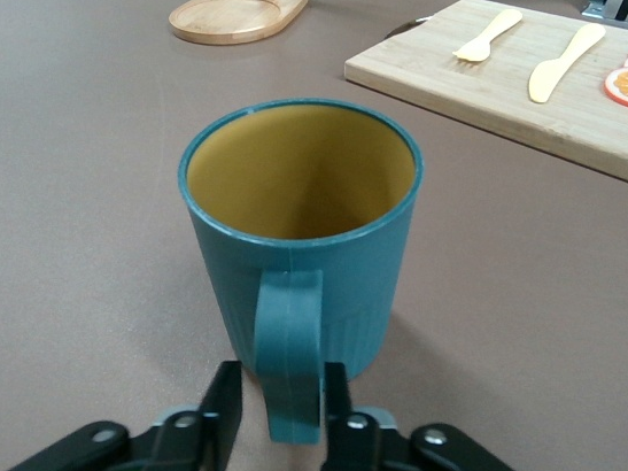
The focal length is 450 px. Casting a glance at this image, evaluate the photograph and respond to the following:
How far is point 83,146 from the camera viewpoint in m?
0.337

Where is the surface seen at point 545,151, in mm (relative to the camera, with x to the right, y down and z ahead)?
(168, -61, 322)

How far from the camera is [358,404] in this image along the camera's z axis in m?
0.189

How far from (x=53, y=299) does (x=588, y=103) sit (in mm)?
384

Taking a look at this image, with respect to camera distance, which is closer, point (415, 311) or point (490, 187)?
point (415, 311)

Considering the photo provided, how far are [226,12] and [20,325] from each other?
433mm

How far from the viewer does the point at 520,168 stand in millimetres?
306

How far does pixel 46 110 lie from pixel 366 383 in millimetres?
357

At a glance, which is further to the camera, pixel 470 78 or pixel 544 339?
pixel 470 78

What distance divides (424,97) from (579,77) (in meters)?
0.131

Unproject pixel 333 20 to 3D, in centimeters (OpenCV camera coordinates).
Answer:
(2.3, -25.4, 52.2)

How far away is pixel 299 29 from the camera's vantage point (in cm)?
50.3

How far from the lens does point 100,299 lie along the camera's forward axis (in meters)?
0.231

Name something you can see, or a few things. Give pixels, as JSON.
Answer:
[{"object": "cup", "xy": [301, 232]}]

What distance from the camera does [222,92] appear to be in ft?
1.296

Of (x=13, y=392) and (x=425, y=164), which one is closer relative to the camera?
(x=13, y=392)

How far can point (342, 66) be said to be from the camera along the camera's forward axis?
43.0 centimetres

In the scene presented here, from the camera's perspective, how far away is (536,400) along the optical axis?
0.619 ft
